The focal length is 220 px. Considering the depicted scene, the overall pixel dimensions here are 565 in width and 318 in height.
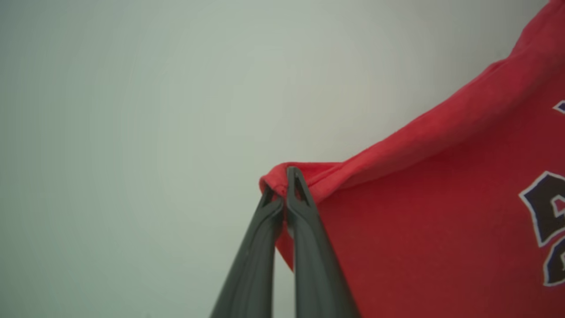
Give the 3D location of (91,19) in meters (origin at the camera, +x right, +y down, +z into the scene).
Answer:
(-0.390, -0.306, 0.406)

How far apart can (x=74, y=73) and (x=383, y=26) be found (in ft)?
2.11

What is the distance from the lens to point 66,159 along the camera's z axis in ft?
1.31

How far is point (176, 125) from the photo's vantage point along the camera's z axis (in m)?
0.42

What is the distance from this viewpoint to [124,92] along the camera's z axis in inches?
16.26

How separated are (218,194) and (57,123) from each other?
0.36 meters

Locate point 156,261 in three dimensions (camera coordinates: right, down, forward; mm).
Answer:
(-242, 179, 401)

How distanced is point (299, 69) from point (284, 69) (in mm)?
33

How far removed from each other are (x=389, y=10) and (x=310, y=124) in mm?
295

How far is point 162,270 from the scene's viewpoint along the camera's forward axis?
0.40 meters

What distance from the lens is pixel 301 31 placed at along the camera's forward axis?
434mm

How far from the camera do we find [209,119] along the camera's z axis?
42.4 cm

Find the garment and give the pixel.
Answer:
[419, 221]

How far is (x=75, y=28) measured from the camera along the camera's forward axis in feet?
1.32

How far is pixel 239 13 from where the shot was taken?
0.43 m
